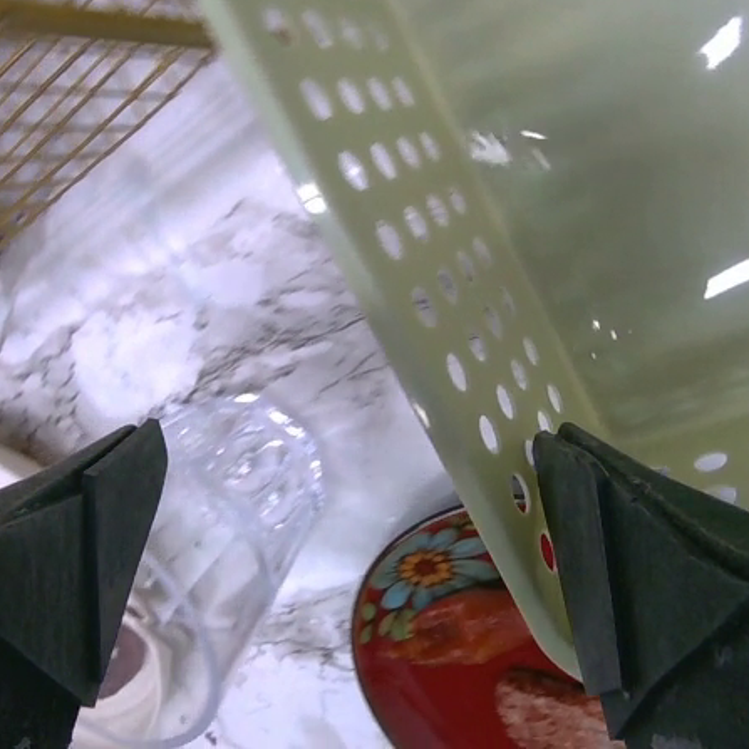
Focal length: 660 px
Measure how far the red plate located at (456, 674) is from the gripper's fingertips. Roughly 14.1cm.
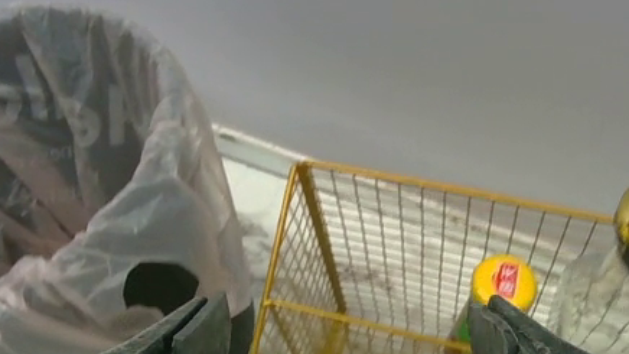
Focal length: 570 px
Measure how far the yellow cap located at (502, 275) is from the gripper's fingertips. Roughly 15.3cm.
